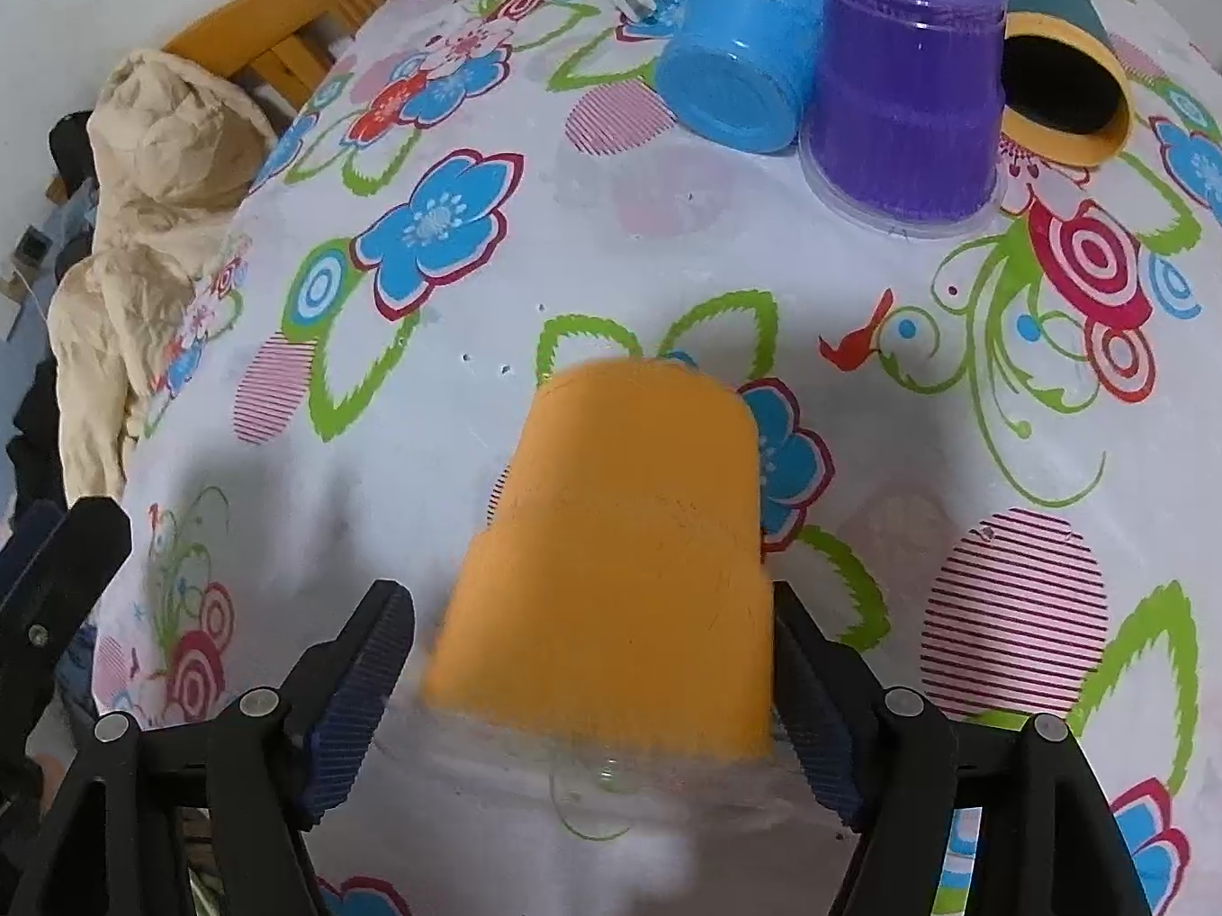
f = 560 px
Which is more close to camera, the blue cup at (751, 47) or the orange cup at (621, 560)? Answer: the orange cup
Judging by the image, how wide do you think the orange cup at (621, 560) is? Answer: 50 millimetres
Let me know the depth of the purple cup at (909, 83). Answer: 100 millimetres
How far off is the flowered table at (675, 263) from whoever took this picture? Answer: 169 millimetres
